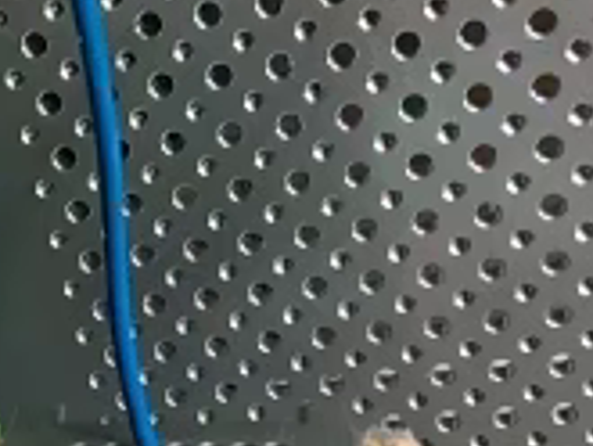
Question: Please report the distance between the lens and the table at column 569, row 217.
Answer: about 0.371 m

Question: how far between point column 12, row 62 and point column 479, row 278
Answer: about 0.176 m

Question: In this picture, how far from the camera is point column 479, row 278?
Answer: about 0.382 m

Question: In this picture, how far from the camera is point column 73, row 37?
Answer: about 0.357 m

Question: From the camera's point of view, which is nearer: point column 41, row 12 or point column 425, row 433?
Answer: point column 41, row 12

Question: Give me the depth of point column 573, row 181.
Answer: about 0.366 m

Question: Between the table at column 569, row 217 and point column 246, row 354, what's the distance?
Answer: about 0.122 m

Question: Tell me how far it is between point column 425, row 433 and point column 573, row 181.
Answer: about 0.109 m

